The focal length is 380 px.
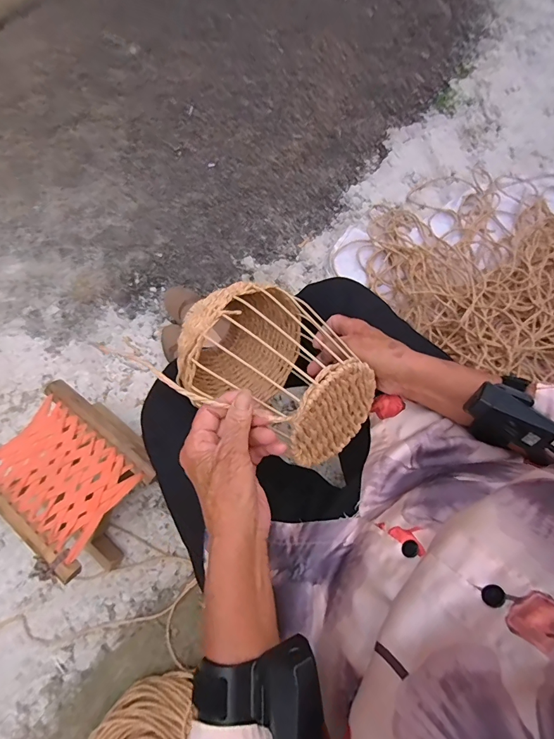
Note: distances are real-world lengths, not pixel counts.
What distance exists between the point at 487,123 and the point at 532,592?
151.2 cm

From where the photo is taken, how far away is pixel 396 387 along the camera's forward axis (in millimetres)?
408

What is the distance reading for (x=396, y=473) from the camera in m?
0.36

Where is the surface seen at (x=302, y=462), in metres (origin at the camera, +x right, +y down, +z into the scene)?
(0.025, 0.091, 0.373)

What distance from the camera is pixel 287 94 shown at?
1300 mm

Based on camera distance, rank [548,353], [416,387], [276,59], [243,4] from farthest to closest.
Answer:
1. [243,4]
2. [276,59]
3. [548,353]
4. [416,387]

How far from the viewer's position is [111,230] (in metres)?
1.10

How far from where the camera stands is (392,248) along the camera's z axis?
96.8 centimetres

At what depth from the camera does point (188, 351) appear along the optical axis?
1.328 ft

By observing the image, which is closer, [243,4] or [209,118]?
[209,118]

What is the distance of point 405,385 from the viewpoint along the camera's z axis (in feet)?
1.31

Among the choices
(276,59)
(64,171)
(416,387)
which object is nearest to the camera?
(416,387)

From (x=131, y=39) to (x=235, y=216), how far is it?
1.00 meters

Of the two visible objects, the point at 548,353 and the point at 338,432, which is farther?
the point at 548,353

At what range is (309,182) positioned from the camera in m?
1.14

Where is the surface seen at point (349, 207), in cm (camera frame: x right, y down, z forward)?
(21.0, -46.8, 109.4)

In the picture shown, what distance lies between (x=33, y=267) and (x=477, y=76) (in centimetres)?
159.8

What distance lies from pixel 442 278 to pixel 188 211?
0.72 metres

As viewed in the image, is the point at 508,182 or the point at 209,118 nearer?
the point at 508,182

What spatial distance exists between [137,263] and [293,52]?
1042 millimetres

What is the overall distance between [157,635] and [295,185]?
117.6cm

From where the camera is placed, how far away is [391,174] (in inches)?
44.52

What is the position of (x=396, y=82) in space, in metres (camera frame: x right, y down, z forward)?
(0.418, -1.004, 1.323)
